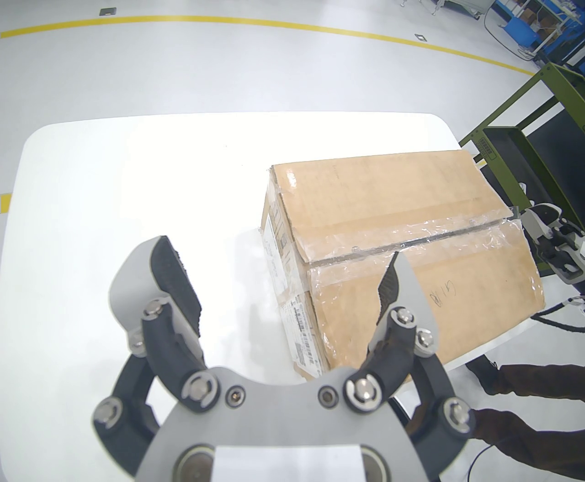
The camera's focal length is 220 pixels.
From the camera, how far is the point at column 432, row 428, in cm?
6.0 cm
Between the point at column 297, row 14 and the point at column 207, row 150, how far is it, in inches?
89.5 in
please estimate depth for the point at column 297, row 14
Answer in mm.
1772 mm
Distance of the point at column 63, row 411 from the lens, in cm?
25.0 cm
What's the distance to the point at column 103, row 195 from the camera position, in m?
0.354 m
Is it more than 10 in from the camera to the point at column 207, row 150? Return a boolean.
true
